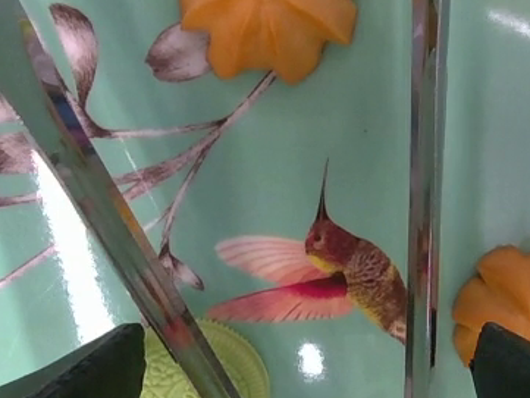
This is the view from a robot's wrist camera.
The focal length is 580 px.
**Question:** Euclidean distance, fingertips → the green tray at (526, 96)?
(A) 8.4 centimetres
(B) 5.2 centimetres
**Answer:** (A)

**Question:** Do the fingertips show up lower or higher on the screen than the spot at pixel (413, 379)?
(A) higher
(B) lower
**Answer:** (A)

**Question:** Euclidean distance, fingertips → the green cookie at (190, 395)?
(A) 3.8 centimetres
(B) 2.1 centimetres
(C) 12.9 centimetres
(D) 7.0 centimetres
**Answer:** (A)

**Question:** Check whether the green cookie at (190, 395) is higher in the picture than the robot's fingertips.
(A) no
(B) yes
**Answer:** (A)

